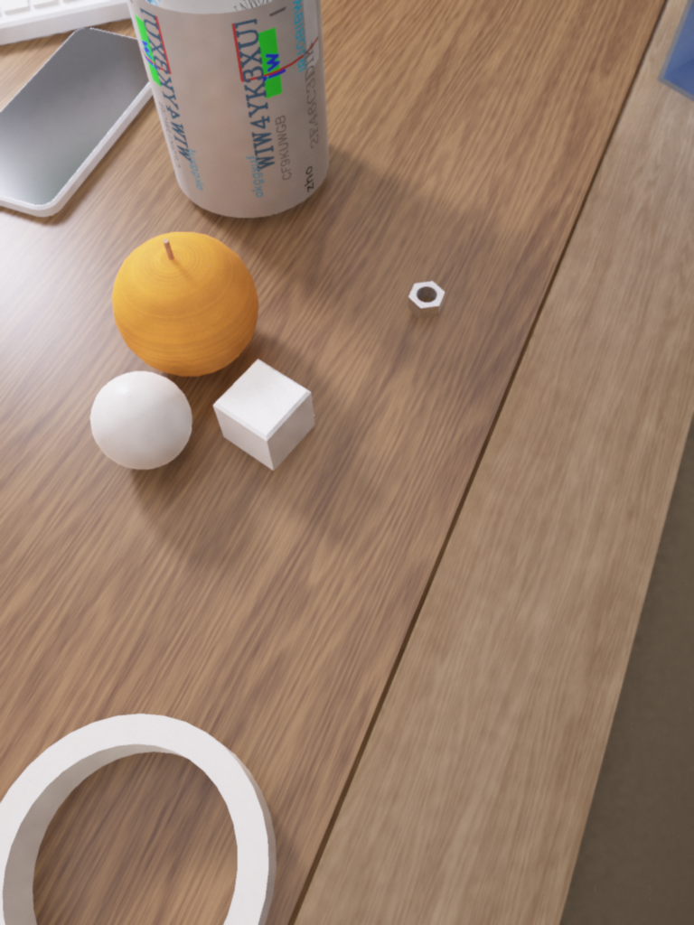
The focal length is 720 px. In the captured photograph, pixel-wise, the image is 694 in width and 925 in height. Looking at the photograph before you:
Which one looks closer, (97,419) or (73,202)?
(97,419)

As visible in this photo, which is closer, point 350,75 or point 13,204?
point 13,204

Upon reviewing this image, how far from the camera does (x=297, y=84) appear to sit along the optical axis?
1.122 feet

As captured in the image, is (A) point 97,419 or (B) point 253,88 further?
(B) point 253,88

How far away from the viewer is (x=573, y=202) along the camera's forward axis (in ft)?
1.326

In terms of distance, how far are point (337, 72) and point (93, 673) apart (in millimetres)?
387

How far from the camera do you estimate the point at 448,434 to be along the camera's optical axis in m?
0.336

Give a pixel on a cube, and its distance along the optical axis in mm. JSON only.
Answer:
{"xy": [266, 414], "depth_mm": 308}

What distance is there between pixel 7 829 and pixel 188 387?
0.646ft

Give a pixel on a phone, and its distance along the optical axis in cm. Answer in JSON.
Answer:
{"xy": [69, 119], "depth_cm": 43.4}

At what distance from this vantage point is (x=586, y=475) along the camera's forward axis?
1.042 metres

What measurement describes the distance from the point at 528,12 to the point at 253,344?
1.059ft

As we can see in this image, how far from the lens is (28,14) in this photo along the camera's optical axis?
0.475 meters

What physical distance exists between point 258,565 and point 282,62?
0.225 meters

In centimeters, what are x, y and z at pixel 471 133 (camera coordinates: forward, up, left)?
(43.3, 19.7, -7.4)

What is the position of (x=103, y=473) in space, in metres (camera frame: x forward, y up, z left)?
(0.330, -0.005, 0.111)

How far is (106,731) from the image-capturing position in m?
0.255

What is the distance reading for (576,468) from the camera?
104.8 cm

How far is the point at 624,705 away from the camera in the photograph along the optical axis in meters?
0.858
